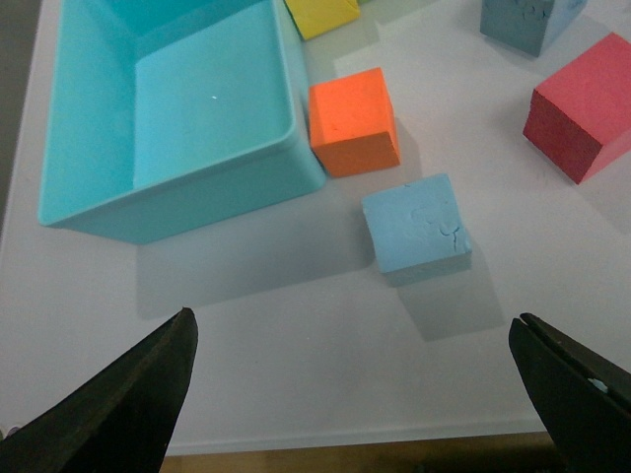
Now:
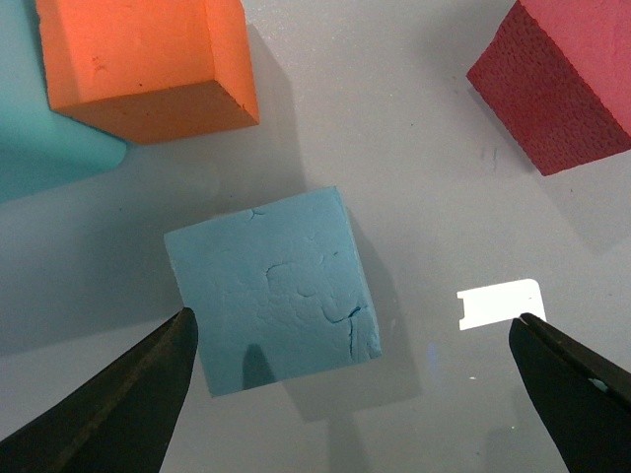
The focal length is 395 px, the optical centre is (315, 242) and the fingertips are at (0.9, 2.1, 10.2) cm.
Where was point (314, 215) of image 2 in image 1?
[435, 186]
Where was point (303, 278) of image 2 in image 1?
[429, 214]
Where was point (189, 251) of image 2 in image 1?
[373, 205]
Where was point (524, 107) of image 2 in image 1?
[553, 142]
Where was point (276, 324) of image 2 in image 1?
[415, 237]
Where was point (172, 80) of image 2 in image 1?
[367, 132]
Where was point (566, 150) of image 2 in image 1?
[580, 161]
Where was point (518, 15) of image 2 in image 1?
[536, 95]
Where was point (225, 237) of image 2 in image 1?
[390, 197]
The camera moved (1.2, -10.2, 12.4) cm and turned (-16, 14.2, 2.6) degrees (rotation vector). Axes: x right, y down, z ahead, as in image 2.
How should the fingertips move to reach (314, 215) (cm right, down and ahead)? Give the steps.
In image 1: (435, 186)
Lens distortion: small
Without the rotation = (435, 186) rotated by (16, -14.2, -2.6) degrees = (333, 67)
Parallax in y = 67 - 215 = -148 px
Pixels from centre = 67 - 242 = -175 px
Depth = (focal length · move down - pixels from centre · move ahead) / parallax = (395 · (-10.2) - (-175) · 12.4) / (-148) = (-4029 - (-2170)) / (-148) = -1859 / (-148) = 12.6 cm
Right of the camera = (x - centre x) · depth / focal length = (314 - 315) · 12.6 / 395 = 0.0 cm
Down from the camera = (y - centre y) · depth / focal length = (215 - 242) · 12.6 / 395 = -0.9 cm
Offset = (right, down, depth) - fingertips = (0.0, -0.9, 12.6) - (0.9, 2.1, 10.2) = (-0.9, -3.0, 2.4) cm
Is that point where the fingertips would close? no
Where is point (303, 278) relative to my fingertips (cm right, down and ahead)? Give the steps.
In image 1: (429, 214)
Lens distortion: small
Without the rotation = (429, 214) rotated by (16, -14.2, -2.6) degrees = (327, 98)
Parallax in y = 98 - 278 = -180 px
Pixels from centre = 98 - 242 = -144 px
Depth = (focal length · move down - pixels from centre · move ahead) / parallax = (395 · (-10.2) - (-144) · 12.4) / (-180) = (-4029 - (-1785.6)) / (-180) = -2243.4 / (-180) = 12.5 cm
Right of the camera = (x - centre x) · depth / focal length = (303 - 315) · 12.5 / 395 = -0.4 cm
Down from the camera = (y - centre y) · depth / focal length = (278 - 242) · 12.5 / 395 = 1.1 cm
Offset = (right, down, depth) - fingertips = (-0.4, 1.1, 12.5) - (0.9, 2.1, 10.2) = (-1.3, -1.0, 2.3) cm
Is that point where the fingertips would close? no
